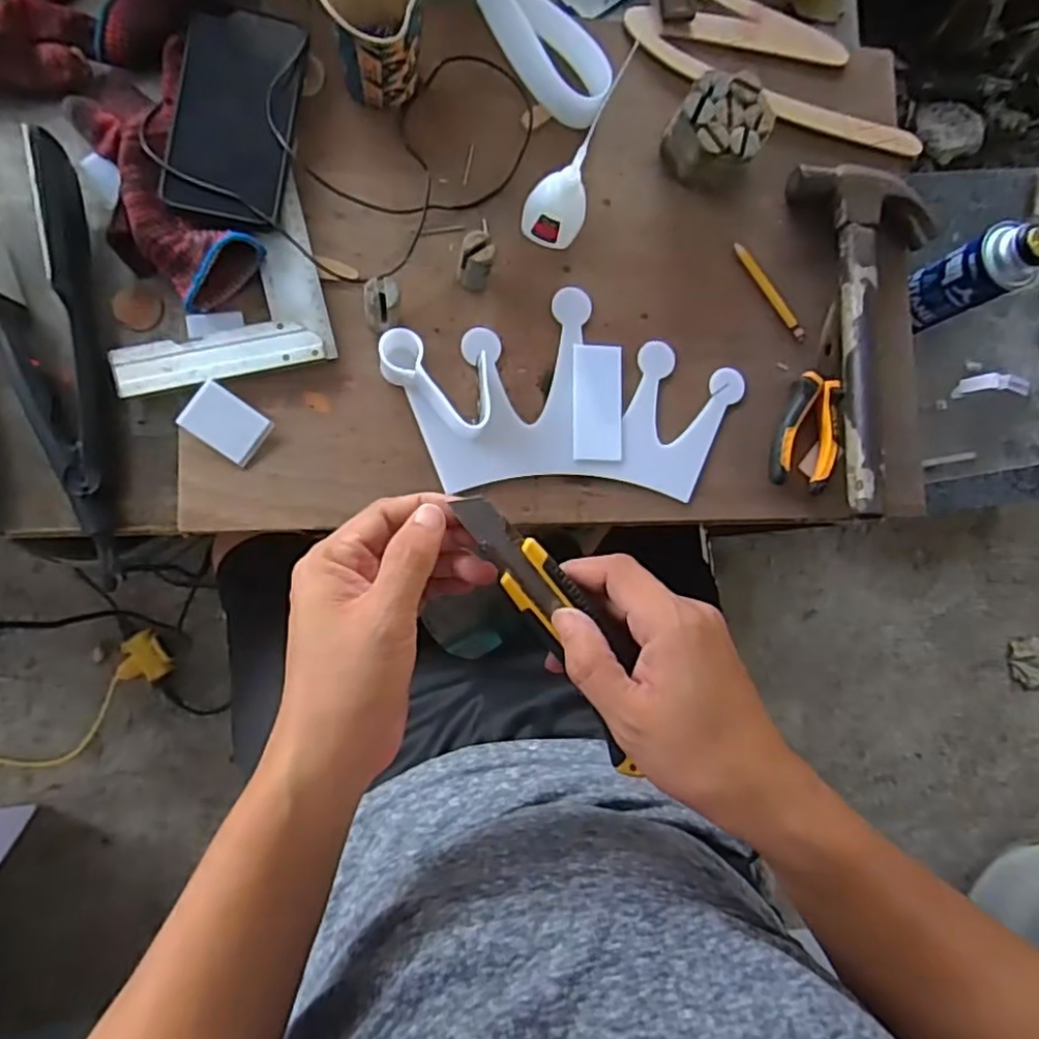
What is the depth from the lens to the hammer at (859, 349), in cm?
57.9
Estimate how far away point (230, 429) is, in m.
0.495
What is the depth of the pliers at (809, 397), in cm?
57.4
